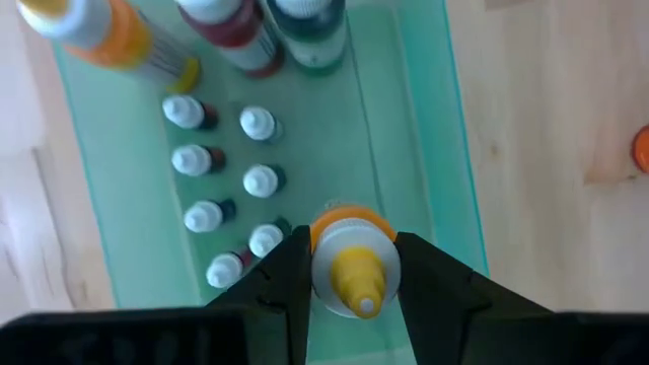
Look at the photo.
At what distance from the camera does the white collar at <327, 266> appear? [mm]

92

From the viewpoint of this shot, is pixel <303, 287> under 60 mm away? Answer yes or no.

no

Depth of pixel <304, 67> from the viewer? [mm]

202

How far into the scene is pixel <348, 350>, counting from the camera? [mm]

229

What distance separates pixel <161, 186> from the camera? [mm]

226

Along the viewing direction, how far away is pixel <626, 93>? [mm]

209

How far off is pixel <416, 220> from whoever took this picture? [mm]

221

